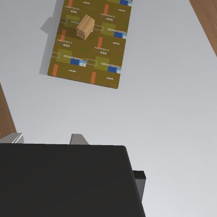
Operator: How much further along its pointing direction must the tool tip go to reach the level of the book at 98,46? Report lengths in inches. Roughly is fine. Answer in a sentence.
Robot: The gripper's remaining advance to be level with the book at 98,46 is 12 inches.
Operator: In this camera frame, is the block at 85,27 above or below where the gripper is pointing, i.e. should it move up or down? Answer in a sentence.
Robot: In the wrist camera frame, the gripper points at the block at 85,27 by going up.
Operator: What's the sideways correction so the jaws line up with the book at 98,46? Report lengths in inches. Roughly is fine. Answer in a sentence.
Robot: Measured sideways from the fingers, the position of the book at 98,46 is 2 inches to the right.
